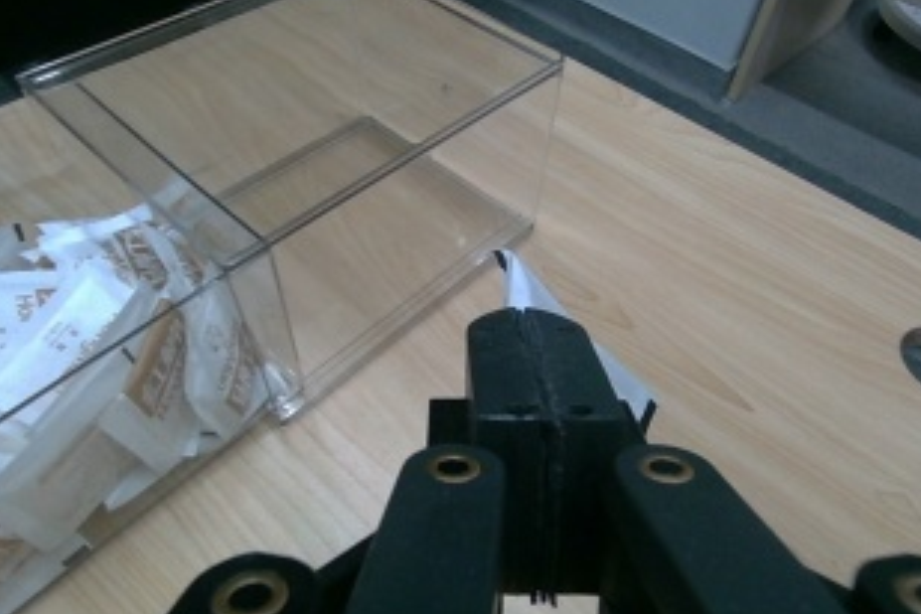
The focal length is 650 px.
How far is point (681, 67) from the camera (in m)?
1.57
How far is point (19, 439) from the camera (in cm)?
21.5
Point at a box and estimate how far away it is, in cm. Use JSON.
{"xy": [257, 174], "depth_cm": 40.9}
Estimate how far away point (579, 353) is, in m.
0.10
